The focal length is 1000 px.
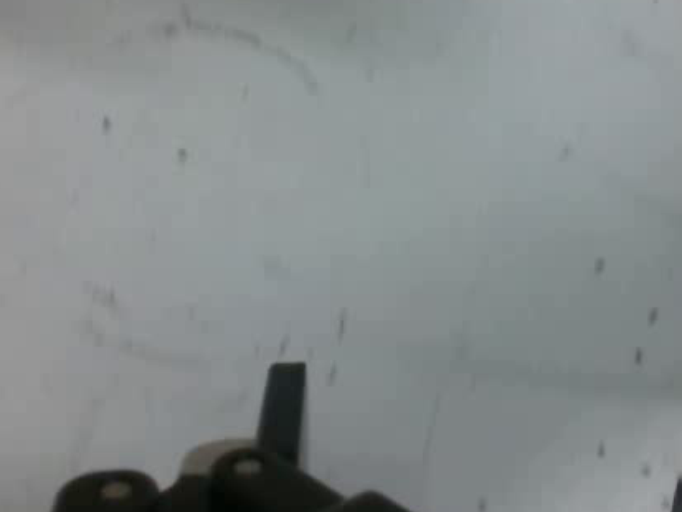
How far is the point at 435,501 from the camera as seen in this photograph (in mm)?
341

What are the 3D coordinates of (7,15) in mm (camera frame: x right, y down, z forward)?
(-99, -72, 298)

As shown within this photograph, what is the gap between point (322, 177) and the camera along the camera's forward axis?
0.32 meters

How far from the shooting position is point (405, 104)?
31.4 cm

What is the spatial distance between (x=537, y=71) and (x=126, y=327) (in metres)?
0.15

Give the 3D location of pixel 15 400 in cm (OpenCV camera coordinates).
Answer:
(-10.2, 4.5, 32.1)

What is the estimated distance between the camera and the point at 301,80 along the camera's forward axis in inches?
12.17

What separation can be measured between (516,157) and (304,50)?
76 millimetres

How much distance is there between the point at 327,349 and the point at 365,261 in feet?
0.10

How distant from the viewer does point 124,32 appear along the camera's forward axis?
30.2cm

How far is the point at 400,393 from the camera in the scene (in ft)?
1.09

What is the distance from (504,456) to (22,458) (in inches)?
6.18

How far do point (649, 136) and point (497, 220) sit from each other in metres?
0.06

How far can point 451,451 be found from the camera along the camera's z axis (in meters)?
0.34

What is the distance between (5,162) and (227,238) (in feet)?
0.23

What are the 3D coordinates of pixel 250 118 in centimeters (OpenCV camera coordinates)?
(-2.8, -4.3, 31.0)

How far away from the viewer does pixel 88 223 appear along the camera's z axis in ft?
1.02

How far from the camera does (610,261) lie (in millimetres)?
330
